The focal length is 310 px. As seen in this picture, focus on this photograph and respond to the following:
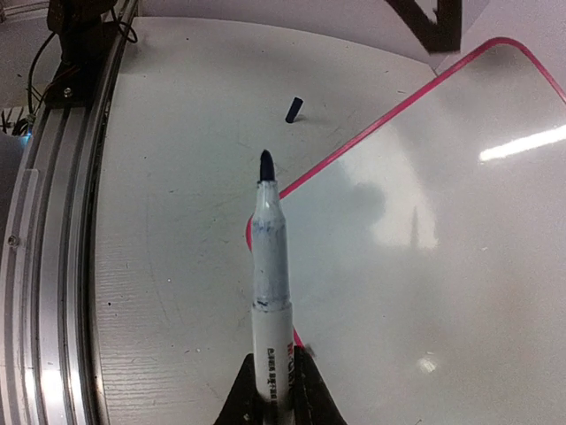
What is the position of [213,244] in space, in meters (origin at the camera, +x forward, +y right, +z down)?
(0.304, -0.064, 0.033)

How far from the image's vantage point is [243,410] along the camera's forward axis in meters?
0.061

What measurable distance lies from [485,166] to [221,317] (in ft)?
0.847

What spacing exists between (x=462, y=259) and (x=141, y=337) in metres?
0.274

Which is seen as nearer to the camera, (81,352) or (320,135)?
(81,352)

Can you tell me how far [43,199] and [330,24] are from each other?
60.9cm

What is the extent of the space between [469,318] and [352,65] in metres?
0.505

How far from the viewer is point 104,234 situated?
27.4 centimetres

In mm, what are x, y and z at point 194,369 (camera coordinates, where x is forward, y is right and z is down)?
(245, -75, 143)

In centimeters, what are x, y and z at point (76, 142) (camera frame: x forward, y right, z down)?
(29.6, -23.2, -8.1)

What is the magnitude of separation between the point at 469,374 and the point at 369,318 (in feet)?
0.314

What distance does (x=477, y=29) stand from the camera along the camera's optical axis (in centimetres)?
54.5

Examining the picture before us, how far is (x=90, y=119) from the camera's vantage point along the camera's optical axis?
31.4 centimetres

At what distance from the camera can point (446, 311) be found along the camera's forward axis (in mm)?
193

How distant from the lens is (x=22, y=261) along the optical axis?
224 mm

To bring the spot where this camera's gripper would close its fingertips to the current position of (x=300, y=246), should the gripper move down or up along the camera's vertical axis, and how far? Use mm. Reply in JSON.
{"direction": "up", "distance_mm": 22}

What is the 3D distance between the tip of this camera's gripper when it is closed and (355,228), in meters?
0.156

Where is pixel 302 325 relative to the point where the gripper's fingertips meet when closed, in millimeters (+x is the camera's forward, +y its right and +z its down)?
(162, 21, 48)

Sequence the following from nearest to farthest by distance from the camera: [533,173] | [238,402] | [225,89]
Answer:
[238,402], [533,173], [225,89]

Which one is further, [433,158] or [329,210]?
[329,210]

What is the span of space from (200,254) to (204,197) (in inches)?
2.58

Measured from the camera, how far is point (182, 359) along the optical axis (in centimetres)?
24.7

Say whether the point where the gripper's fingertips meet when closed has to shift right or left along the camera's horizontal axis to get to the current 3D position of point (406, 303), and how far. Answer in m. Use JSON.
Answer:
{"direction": "right", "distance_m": 0.096}

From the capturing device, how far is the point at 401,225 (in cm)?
21.4

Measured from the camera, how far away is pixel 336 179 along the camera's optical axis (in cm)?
24.2

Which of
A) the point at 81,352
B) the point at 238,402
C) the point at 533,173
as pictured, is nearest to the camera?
the point at 238,402
